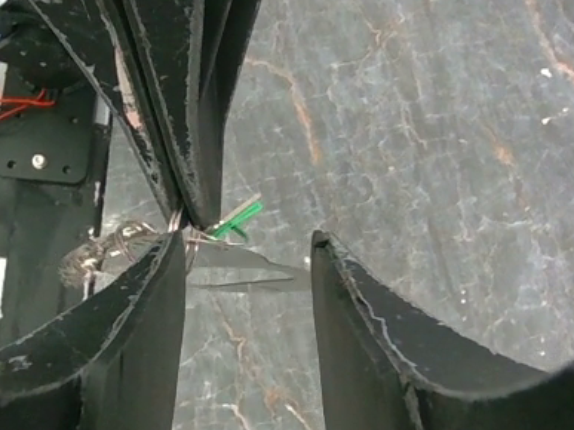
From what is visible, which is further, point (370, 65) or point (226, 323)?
point (370, 65)

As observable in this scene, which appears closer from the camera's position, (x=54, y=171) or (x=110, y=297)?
(x=110, y=297)

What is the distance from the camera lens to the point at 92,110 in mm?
483

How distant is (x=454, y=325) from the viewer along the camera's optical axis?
0.524 m

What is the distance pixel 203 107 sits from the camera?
16.3 centimetres

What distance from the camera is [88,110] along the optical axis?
48.2 centimetres

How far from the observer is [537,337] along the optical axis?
21.17 inches

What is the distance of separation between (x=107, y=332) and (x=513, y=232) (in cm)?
50.9

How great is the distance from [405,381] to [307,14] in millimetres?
516

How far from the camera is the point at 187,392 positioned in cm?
47.0

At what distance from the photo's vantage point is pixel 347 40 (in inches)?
21.77

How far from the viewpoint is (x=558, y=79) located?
592 millimetres

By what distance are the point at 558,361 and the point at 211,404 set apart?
0.283m

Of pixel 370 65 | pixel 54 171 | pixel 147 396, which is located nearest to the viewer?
pixel 147 396

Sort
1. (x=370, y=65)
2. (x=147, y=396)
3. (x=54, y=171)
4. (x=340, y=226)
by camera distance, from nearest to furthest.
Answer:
1. (x=147, y=396)
2. (x=54, y=171)
3. (x=340, y=226)
4. (x=370, y=65)

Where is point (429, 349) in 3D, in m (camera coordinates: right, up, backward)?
(0.018, -0.017, -0.085)

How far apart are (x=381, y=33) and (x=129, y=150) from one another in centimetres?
24.4

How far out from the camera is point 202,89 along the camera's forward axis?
0.506 ft

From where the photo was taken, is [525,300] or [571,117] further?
[571,117]

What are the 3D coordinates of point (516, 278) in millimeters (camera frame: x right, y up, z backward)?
(189, -51, -544)

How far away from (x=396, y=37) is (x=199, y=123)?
445 mm

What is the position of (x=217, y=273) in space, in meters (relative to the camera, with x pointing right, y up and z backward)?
(-0.054, -0.044, -0.491)

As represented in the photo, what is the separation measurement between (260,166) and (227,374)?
0.161 m
